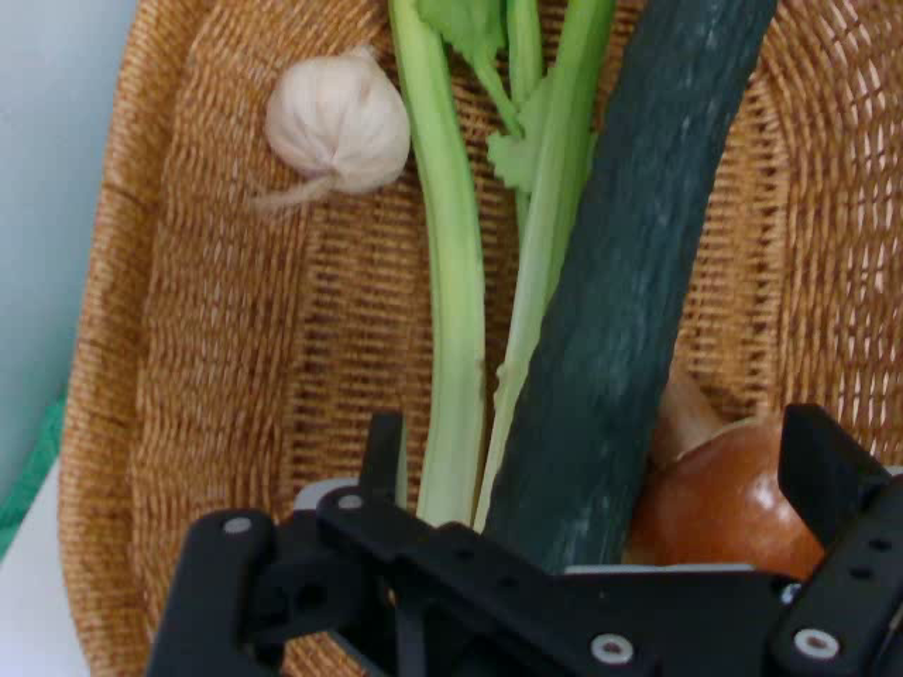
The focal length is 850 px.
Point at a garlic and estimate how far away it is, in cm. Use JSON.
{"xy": [336, 126], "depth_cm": 27.5}
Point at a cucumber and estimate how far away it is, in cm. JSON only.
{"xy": [635, 281], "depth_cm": 22.5}
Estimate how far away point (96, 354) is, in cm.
26.0
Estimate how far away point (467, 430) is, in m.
0.28
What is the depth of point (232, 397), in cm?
29.7
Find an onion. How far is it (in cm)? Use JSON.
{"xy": [727, 501], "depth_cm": 21.3}
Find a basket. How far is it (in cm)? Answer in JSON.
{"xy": [154, 354], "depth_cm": 28.1}
